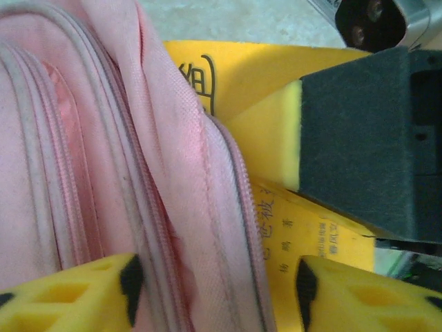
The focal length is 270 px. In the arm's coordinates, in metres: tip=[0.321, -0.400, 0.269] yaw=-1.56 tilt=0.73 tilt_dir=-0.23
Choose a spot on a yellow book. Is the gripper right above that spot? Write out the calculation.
Yellow book: pixel (317, 242)
Where the gripper would land: (218, 267)
Gap right in the image ~ 0.036 m
Gap up in the image ~ 0.008 m
Image right, in the arm's axes = (cos(yaw), sin(yaw)) = (cos(-1.56), sin(-1.56)) = (0.011, -1.000)
Image up, in the arm's axes = (-sin(yaw), cos(yaw)) = (1.000, 0.011)
Move = gap right * image right + gap up * image up = 0.036 * (0.011, -1.000) + 0.008 * (1.000, 0.011) = (0.008, -0.036) m
New position = tip + move = (0.321, -0.400) + (0.008, -0.036) = (0.329, -0.436) m
Length of the move = sqrt(0.008**2 + (-0.036)**2) = 0.037 m
Lined up (within 0.02 m)? 0.037 >= 0.02, so no
